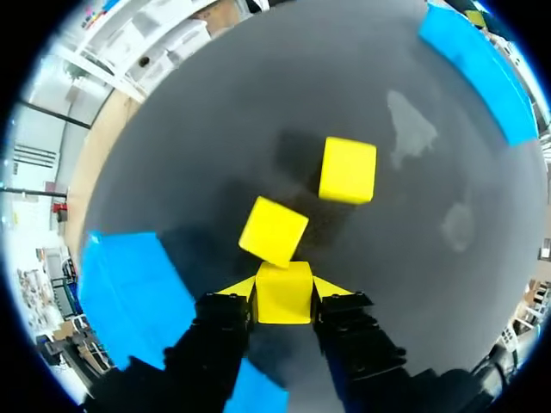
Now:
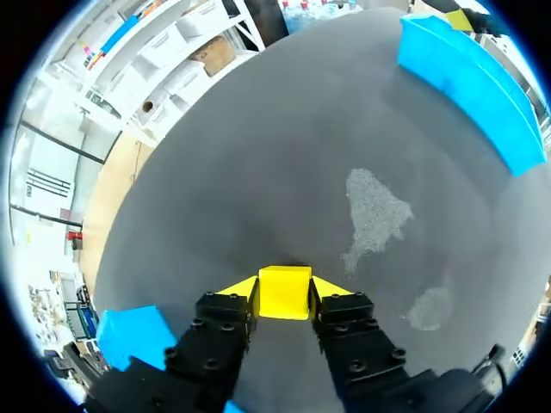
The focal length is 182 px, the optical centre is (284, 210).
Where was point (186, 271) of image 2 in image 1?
[207, 177]
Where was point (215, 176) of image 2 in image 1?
[255, 83]
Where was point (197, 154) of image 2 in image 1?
[232, 67]
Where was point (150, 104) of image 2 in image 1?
[146, 59]
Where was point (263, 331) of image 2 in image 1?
[305, 241]
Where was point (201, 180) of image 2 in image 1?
[236, 87]
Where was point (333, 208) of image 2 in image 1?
[375, 118]
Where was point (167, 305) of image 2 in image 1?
[172, 230]
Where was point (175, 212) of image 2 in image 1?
[199, 118]
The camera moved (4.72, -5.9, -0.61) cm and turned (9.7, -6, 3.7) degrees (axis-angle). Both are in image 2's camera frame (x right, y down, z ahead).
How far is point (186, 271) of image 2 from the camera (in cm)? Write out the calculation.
In image 1: (207, 177)
Lens distortion: too large to triangulate
Depth by eye ≈ 15.3 cm
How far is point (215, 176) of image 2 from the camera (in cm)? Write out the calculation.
In image 1: (255, 83)
Lens distortion: too large to triangulate
Depth by eye ≈ 16.3 cm
